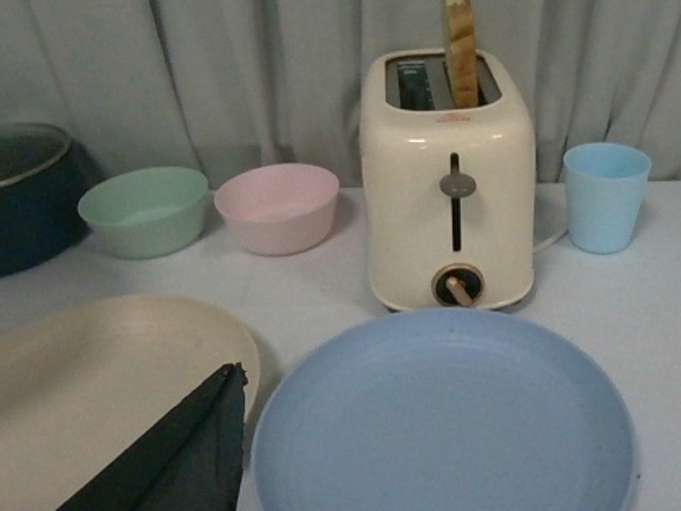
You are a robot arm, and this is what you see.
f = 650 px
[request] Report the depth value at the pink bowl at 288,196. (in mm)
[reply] 672mm
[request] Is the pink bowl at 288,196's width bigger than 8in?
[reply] no
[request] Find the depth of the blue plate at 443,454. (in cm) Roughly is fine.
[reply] 40cm
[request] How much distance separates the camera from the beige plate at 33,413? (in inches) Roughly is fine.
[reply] 17in
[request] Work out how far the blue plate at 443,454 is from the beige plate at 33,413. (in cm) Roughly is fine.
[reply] 28cm
